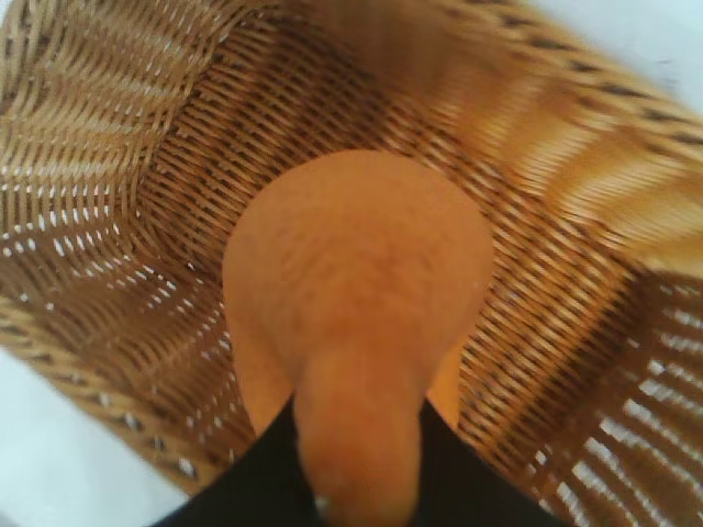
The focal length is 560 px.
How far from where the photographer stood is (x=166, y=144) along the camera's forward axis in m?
0.254

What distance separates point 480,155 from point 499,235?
36 millimetres

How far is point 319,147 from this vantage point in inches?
9.76

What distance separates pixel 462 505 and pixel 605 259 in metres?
0.203

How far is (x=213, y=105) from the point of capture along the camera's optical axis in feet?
0.820

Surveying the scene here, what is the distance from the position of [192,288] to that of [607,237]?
183 mm

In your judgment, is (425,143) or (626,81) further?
(425,143)

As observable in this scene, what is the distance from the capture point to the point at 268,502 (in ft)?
0.225

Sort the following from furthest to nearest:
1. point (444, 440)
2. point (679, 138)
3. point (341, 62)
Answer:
point (341, 62)
point (679, 138)
point (444, 440)

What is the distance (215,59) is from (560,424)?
0.728 feet

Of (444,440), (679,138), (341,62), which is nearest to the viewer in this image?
(444,440)

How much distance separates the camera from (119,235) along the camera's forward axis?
0.818ft

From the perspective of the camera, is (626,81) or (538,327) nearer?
(626,81)

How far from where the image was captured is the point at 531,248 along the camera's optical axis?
0.247 m

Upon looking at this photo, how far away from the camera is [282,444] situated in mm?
83

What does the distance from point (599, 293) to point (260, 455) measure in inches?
8.12

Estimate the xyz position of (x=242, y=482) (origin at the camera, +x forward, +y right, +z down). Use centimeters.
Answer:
(7.3, -1.5, 3.0)

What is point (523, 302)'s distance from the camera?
250 mm

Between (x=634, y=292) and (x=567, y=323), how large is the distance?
0.102 feet

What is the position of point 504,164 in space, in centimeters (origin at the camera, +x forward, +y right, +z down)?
(24.1, 6.4, -3.7)

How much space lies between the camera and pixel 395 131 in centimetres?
24.6

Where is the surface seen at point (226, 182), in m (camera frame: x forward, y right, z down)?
(0.252, -0.057, -0.031)
